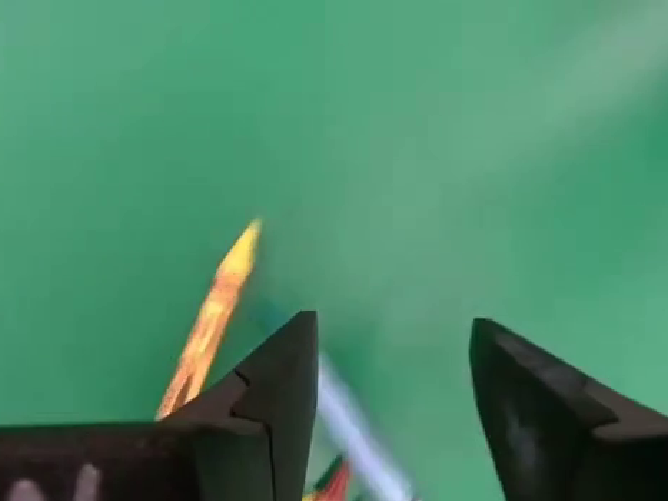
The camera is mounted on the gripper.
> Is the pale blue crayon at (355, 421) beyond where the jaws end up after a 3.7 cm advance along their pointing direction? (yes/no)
Yes
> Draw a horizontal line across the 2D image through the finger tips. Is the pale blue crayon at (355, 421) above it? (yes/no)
No
